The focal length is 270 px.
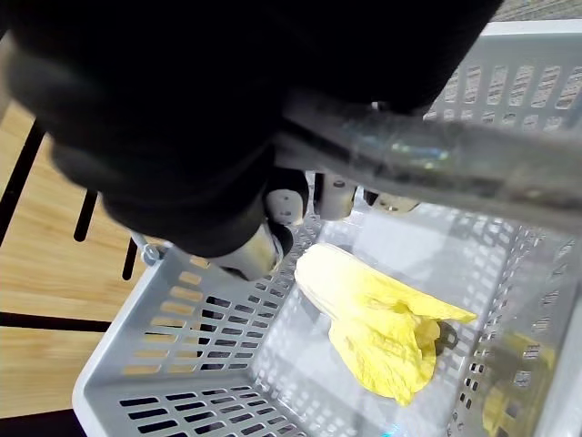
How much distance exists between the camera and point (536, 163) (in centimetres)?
4.4

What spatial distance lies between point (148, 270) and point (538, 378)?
0.24m

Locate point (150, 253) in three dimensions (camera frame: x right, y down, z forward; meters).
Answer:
(-0.104, 0.019, 0.213)

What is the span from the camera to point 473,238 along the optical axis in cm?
28.2

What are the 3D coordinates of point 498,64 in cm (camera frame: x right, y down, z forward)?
(13.6, -10.4, 17.1)

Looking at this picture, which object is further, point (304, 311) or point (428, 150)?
point (304, 311)

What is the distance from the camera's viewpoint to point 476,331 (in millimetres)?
248

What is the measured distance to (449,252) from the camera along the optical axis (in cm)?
28.9

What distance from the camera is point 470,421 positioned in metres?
0.18

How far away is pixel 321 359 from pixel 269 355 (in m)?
0.07

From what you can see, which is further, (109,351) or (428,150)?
(109,351)

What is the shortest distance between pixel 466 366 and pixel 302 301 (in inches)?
6.75

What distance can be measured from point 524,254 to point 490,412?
0.13 metres

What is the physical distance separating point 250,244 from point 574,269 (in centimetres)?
13.6

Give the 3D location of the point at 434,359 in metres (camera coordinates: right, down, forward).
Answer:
(0.136, 0.118, 0.247)

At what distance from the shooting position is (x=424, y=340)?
0.823ft

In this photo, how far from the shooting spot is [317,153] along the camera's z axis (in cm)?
6.5

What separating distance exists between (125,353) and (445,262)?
31.1 cm

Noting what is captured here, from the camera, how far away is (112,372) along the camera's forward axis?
8.47 inches

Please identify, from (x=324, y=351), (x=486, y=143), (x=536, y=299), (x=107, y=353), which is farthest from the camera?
(x=324, y=351)

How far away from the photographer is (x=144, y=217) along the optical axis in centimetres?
6.0

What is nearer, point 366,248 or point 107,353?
point 107,353

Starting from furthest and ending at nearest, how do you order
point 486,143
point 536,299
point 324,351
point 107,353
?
1. point 324,351
2. point 107,353
3. point 536,299
4. point 486,143
